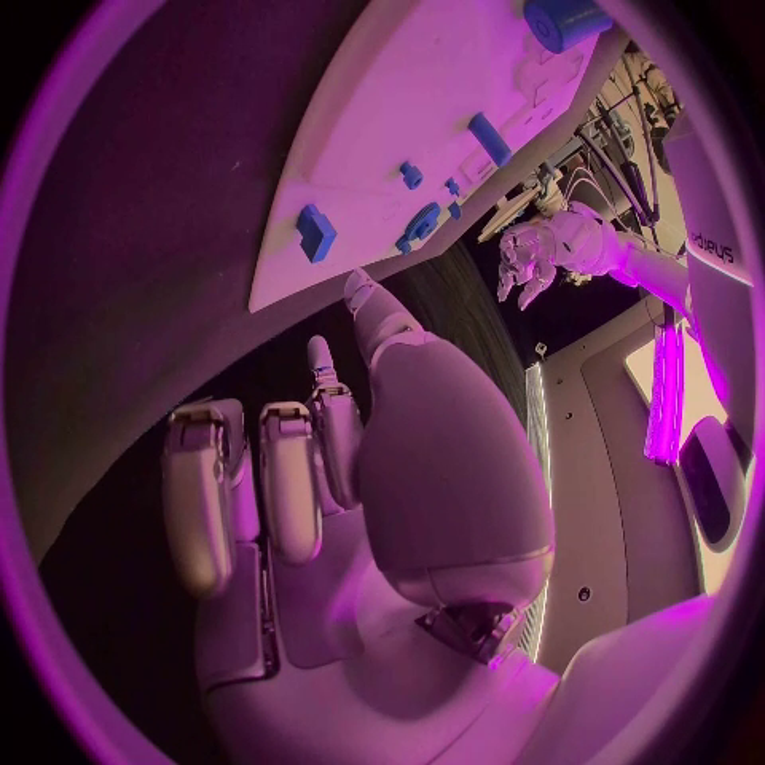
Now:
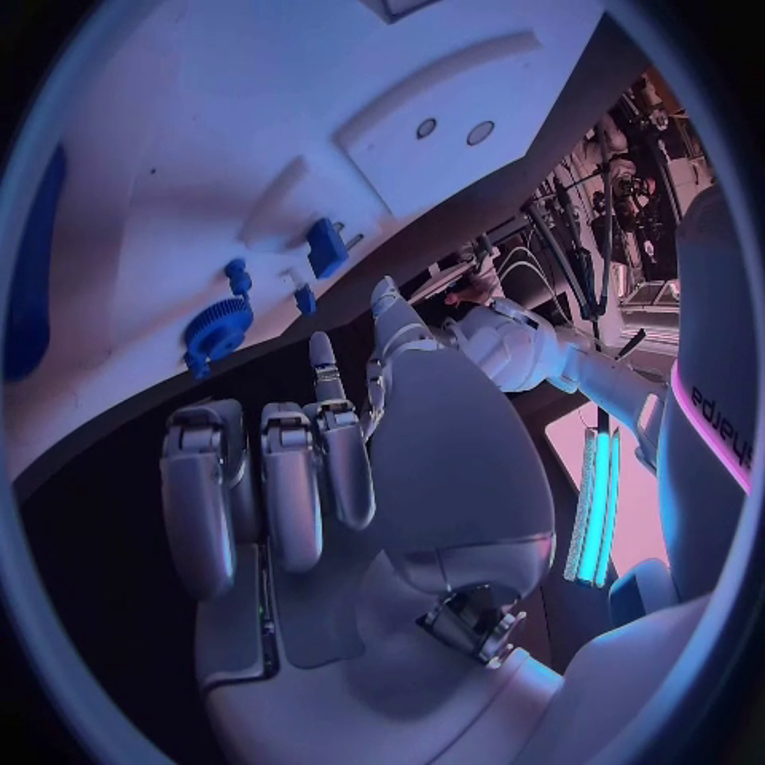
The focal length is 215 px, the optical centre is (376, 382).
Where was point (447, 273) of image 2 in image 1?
[514, 202]
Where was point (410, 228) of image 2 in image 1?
[507, 163]
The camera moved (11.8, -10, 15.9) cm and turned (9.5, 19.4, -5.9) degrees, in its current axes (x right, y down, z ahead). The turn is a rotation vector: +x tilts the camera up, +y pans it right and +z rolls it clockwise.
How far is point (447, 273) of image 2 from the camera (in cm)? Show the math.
In image 1: (514, 202)
Lens distortion: too large to triangulate
Depth ≈ 140.5 cm
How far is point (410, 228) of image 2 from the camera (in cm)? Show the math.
In image 1: (507, 163)
Lens distortion: too large to triangulate
Depth ≈ 23.2 cm
